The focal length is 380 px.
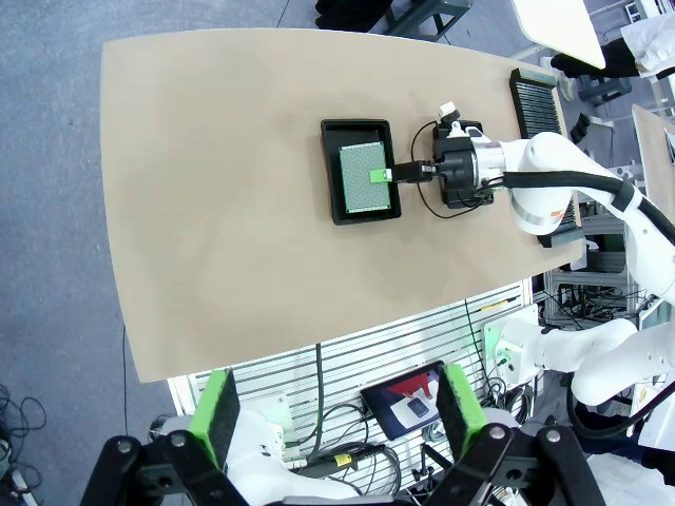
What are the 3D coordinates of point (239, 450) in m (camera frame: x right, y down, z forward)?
(-0.176, 0.343, 0.600)

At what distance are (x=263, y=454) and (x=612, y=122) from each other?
3737mm

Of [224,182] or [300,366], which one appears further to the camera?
[300,366]

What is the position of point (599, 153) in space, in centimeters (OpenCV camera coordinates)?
(227.1, -90.9, 267.3)

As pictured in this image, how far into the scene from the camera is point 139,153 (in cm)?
54.0

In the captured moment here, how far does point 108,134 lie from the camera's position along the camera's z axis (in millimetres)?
515

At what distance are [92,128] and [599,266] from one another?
282.5cm

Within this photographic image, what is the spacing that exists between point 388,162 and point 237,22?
4.028ft

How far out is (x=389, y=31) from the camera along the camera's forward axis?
1654mm

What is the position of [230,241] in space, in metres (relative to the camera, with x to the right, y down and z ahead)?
(-0.178, -0.026, 0.608)

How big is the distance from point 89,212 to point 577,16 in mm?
2075

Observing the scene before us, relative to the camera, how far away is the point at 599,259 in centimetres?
204.9

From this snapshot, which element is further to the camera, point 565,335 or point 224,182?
point 565,335

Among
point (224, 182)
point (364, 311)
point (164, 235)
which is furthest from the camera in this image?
point (364, 311)

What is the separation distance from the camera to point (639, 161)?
307.1 cm

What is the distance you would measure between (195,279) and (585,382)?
81.0 cm

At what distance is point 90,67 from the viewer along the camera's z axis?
1159 millimetres

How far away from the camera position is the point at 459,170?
0.595 meters

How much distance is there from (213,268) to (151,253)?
106 millimetres

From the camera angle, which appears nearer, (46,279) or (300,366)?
(300,366)

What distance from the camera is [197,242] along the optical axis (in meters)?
0.585

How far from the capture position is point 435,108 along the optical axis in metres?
0.770

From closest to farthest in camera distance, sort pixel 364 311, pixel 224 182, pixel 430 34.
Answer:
pixel 224 182 < pixel 364 311 < pixel 430 34
